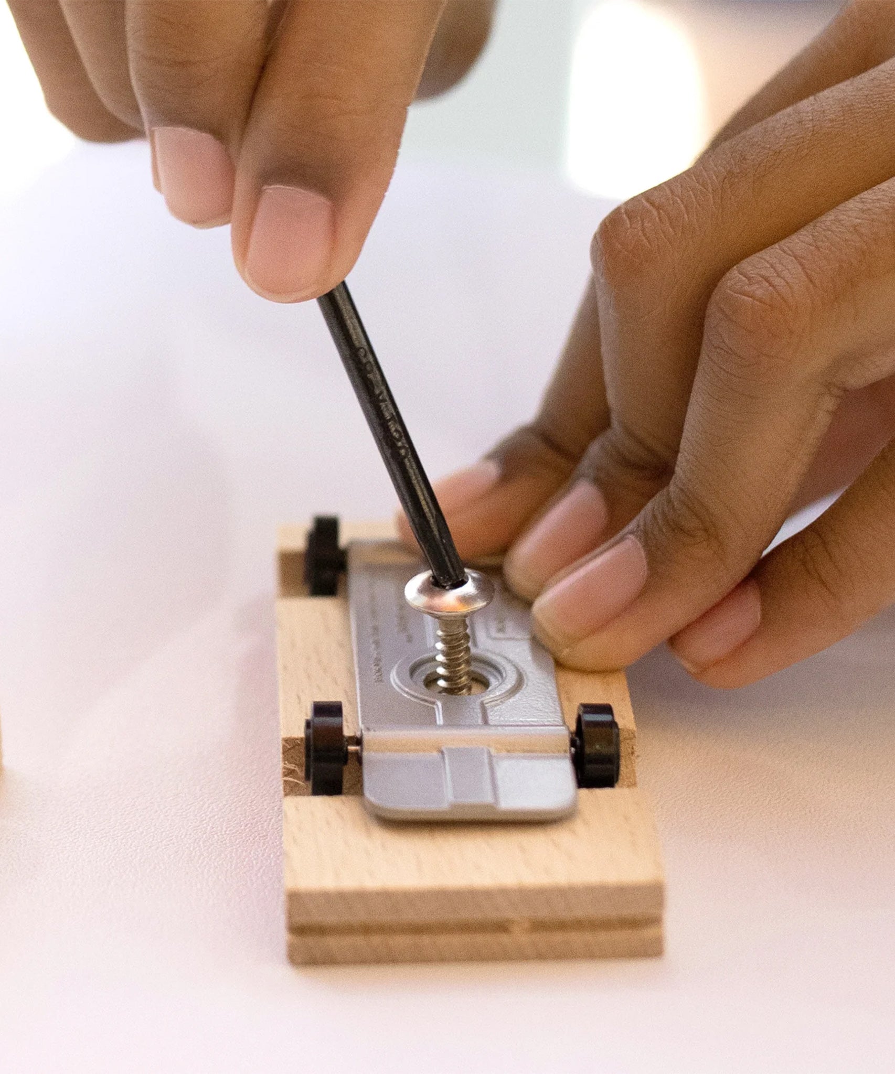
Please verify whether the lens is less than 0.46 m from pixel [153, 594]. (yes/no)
Yes

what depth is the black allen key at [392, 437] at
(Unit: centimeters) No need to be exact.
23 cm

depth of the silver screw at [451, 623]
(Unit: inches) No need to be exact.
9 in

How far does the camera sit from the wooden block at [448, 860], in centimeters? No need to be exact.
21 cm

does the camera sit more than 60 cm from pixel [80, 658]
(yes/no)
No

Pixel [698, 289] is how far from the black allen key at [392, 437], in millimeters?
37 mm

